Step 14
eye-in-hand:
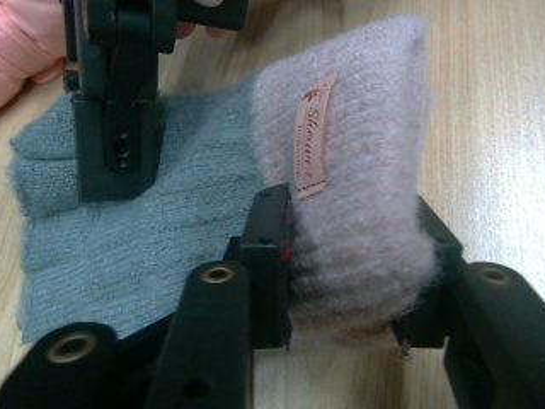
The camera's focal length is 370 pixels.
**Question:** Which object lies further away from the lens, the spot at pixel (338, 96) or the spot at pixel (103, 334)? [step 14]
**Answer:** the spot at pixel (338, 96)

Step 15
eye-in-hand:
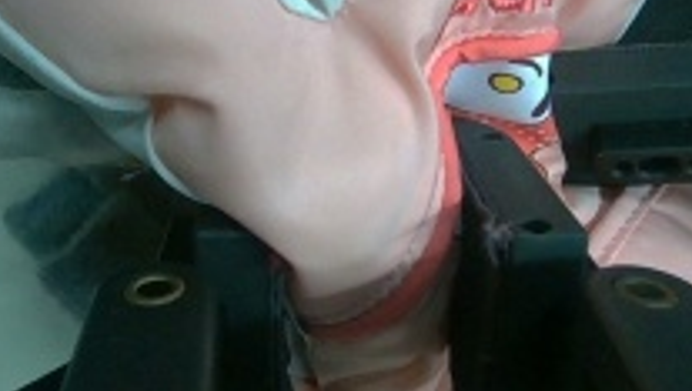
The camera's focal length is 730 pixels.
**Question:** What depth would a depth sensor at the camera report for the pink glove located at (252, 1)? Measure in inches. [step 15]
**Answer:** 2.9 inches

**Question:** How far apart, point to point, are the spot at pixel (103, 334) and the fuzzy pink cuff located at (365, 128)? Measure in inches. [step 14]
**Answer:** 2.6 inches

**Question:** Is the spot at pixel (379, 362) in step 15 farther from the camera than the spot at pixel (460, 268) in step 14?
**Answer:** yes

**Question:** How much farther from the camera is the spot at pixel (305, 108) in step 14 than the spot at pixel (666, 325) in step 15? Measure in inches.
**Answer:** 1.1 inches

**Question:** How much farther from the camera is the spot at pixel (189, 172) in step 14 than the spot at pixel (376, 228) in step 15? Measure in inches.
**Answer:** 1.6 inches

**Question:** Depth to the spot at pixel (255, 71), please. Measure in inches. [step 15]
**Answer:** 2.9 inches

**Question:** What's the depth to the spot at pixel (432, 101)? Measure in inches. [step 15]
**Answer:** 3.3 inches

